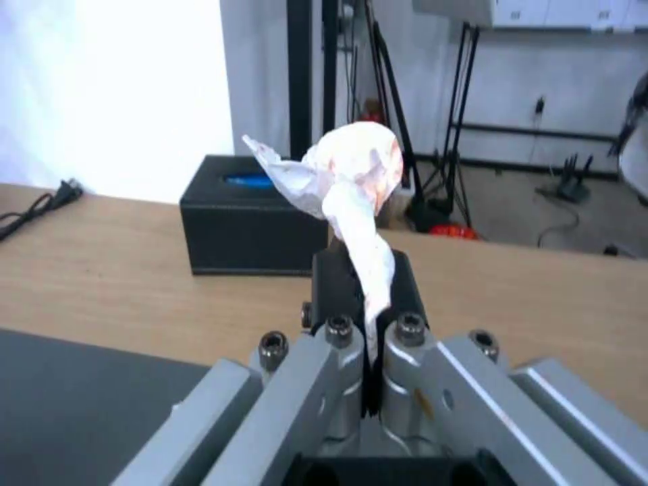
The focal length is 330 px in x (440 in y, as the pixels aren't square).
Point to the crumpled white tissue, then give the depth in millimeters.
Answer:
[351, 168], 133 millimeters

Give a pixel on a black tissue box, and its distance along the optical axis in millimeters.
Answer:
(250,217), 439 millimeters

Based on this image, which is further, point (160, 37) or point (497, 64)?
point (497, 64)

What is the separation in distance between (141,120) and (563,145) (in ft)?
9.631

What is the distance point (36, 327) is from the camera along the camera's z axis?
1.323 feet

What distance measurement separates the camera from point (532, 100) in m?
2.425

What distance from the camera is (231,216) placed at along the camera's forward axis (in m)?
0.437

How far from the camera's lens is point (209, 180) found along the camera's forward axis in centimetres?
47.3

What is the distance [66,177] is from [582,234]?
262.9cm

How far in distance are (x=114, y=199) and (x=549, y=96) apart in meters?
2.814

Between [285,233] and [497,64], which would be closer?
[285,233]

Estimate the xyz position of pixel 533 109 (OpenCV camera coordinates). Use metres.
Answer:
(1.563, -0.752, 2.450)

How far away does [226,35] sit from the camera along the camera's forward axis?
1.641 feet

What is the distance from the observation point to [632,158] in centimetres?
156.8

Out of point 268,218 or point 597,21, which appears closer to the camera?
point 268,218

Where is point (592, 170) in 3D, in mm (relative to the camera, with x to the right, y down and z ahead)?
(2099, -424, 2556)

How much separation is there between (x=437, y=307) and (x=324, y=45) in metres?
0.877

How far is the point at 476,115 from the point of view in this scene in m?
2.529

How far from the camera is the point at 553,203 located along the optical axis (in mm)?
2359
